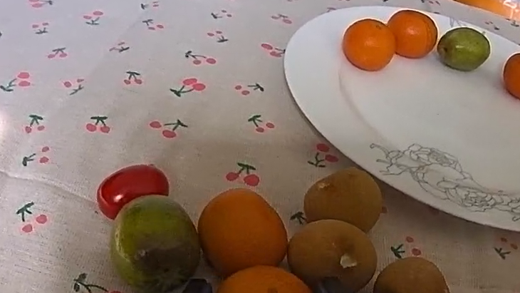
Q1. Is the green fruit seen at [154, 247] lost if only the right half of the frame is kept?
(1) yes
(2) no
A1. 1

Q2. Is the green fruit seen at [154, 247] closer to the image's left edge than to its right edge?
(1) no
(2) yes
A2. 2

